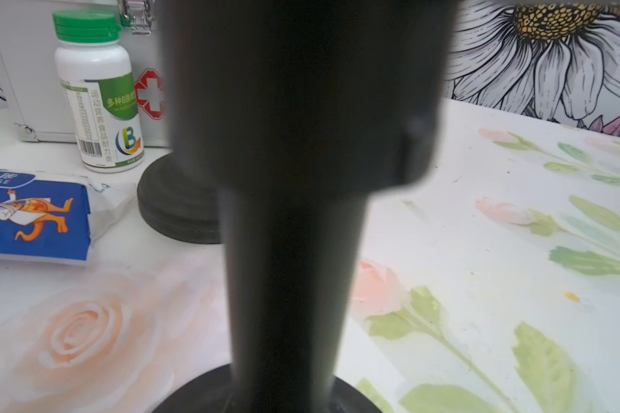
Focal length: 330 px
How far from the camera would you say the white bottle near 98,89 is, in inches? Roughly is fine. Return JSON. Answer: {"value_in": 10}
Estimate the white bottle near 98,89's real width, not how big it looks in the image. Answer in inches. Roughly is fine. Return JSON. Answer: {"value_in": 2}
